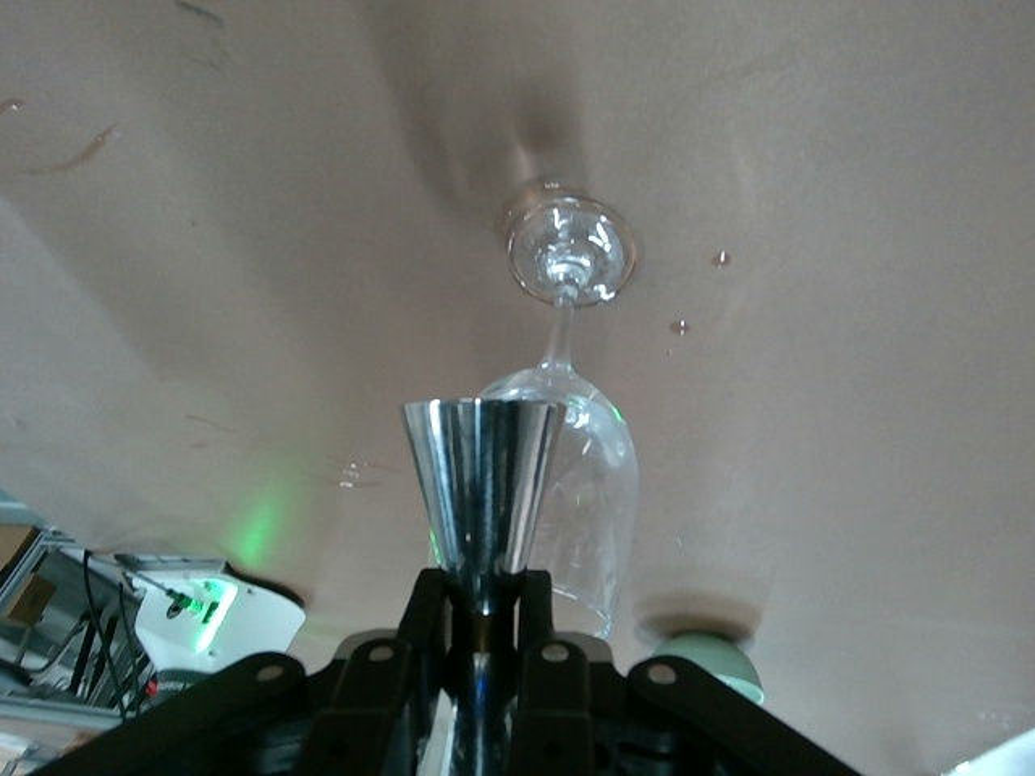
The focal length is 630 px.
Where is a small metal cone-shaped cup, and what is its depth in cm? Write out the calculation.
Location: (479, 448)
Edge pixels: (483, 400), (483, 615)
Size in pixels = 615 − 400 = 215 px
Physical size ≈ 4.9 cm
Depth = focal length × physical size / size in pixels = 630 × 4.9 / 215 = 14.4 cm
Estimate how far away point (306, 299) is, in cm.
38.6
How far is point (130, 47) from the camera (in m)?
0.278
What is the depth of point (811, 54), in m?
0.242
